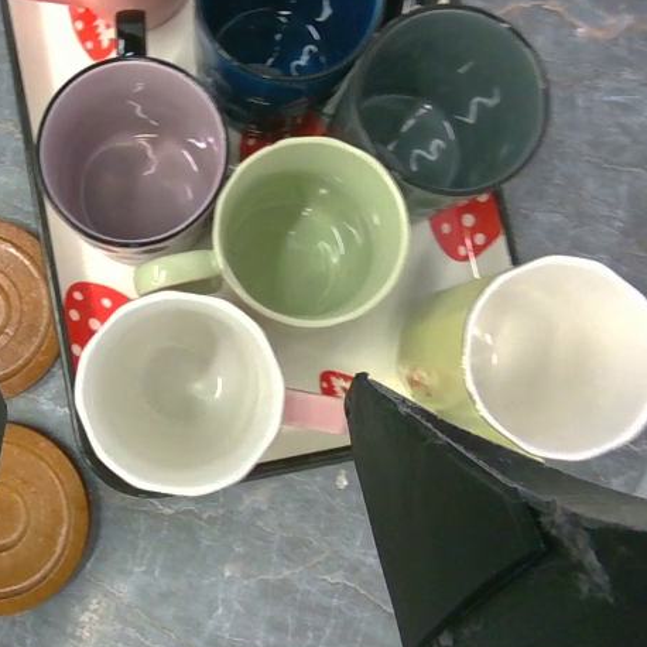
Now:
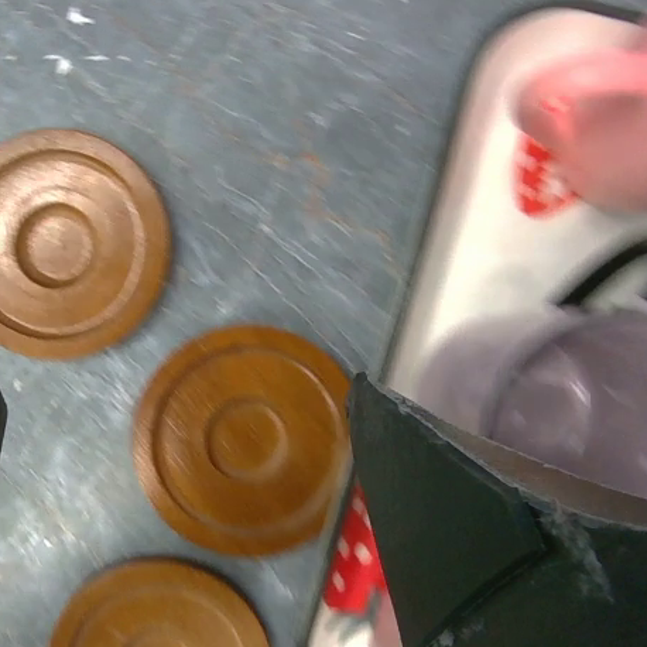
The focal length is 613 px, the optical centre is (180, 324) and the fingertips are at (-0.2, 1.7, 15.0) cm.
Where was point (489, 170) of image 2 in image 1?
[57, 43]
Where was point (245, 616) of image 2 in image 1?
[45, 447]
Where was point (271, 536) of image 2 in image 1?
[30, 370]
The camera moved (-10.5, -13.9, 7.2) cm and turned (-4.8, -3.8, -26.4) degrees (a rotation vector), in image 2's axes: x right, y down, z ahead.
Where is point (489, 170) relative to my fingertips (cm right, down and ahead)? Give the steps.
In image 1: (57, 43)
Lens distortion: small
Corrected for the turn = (57, 43) rotated by (4.8, 3.8, 26.4) degrees = (248, -37)
Shift in x = 248 - 489 = -241 px
Pixels from centre = 248 - 180 = 68 px
Depth = (focal length · move right - pixels from centre · move ahead) / shift = (613 · (-10.5) - 68 · 7.2) / (-241) = (-6436.5 - 489.6) / (-241) = -6926.1 / (-241) = 28.7 cm
Right of the camera = (x - centre x) · depth / focal length = (489 - 180) · 28.7 / 613 = 14.5 cm
Down from the camera = (y - centre y) · depth / focal length = (170 - 324) · 28.7 / 613 = -7.2 cm
From the fingertips = (right, down, depth) - fingertips = (14.5, -7.2, 28.7) - (-0.2, 1.7, 15.0) = (14.7, -8.9, 13.7) cm
Between the fingers? no
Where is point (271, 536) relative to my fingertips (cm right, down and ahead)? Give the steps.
In image 1: (30, 370)
Lens distortion: small
Corrected for the turn = (30, 370) rotated by (4.8, 3.8, 26.4) degrees = (78, 259)
Shift in y = 259 - 536 = -277 px
Pixels from centre = 259 - 324 = -65 px
Depth = (focal length · move down - pixels from centre · move ahead) / shift = (613 · (-13.9) - (-65) · 7.2) / (-277) = (-8520.7 - (-468)) / (-277) = -8052.7 / (-277) = 29.1 cm
Right of the camera = (x - centre x) · depth / focal length = (271 - 180) · 29.1 / 613 = 4.3 cm
Down from the camera = (y - centre y) · depth / focal length = (536 - 324) · 29.1 / 613 = 10.1 cm
From the fingertips = (right, down, depth) - fingertips = (4.3, 10.1, 29.1) - (-0.2, 1.7, 15.0) = (4.5, 8.4, 14.1) cm
Between the fingers? no
